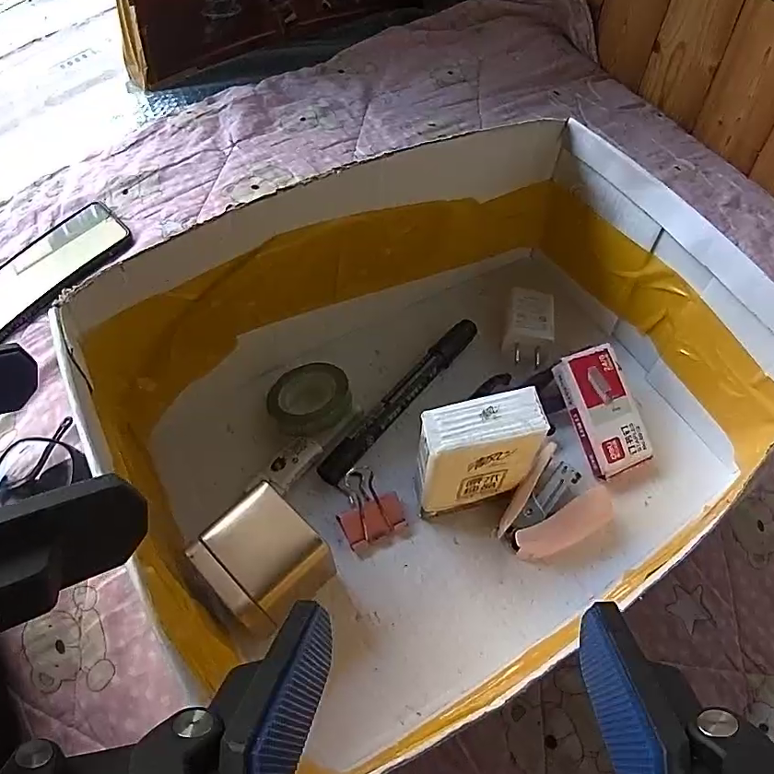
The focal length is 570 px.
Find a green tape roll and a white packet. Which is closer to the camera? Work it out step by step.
Green tape roll: pixel (312, 397), depth ≈ 31.0 cm
White packet: pixel (483, 460), depth ≈ 24.9 cm
Compare the depths: 24.9 < 31.0
Closer to the camera: white packet
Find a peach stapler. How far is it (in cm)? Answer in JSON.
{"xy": [557, 515], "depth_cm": 28.0}
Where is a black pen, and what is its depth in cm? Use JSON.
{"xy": [400, 404], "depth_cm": 31.2}
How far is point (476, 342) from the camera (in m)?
0.35
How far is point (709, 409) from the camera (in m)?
0.32
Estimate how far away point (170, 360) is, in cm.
26.7
